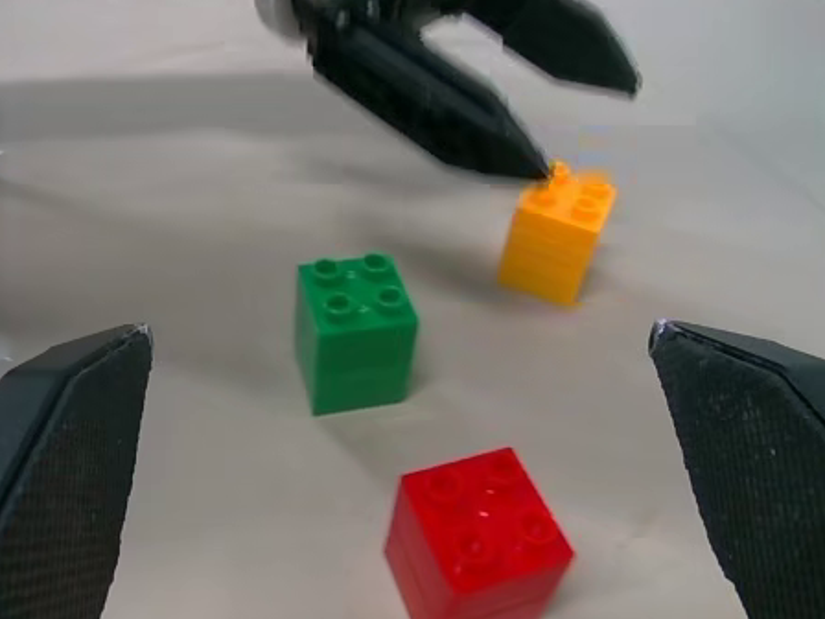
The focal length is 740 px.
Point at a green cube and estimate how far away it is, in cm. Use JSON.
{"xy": [358, 330], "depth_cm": 20.5}
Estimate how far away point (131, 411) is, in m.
0.09
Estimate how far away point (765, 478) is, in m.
0.08
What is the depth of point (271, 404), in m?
0.22
